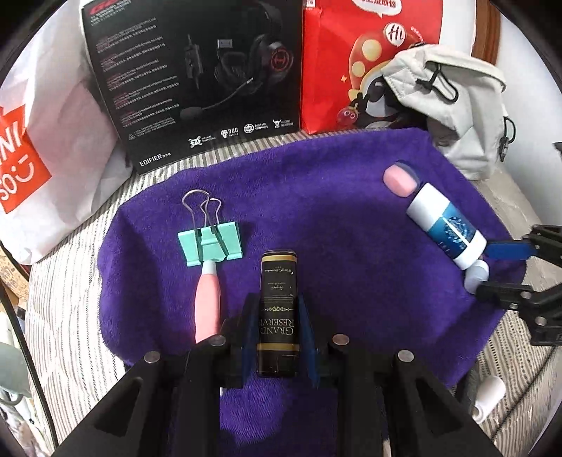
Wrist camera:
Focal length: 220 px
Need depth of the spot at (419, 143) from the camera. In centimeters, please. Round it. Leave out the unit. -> 19
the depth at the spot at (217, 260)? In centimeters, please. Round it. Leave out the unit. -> 15
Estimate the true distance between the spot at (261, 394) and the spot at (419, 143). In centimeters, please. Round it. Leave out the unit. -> 29
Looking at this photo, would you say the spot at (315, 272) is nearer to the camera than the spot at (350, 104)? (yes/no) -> yes
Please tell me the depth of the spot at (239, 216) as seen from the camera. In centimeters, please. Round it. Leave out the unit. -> 17
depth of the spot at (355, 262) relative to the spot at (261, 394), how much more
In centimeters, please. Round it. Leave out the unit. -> 4
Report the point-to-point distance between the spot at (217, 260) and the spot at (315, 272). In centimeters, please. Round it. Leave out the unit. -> 7
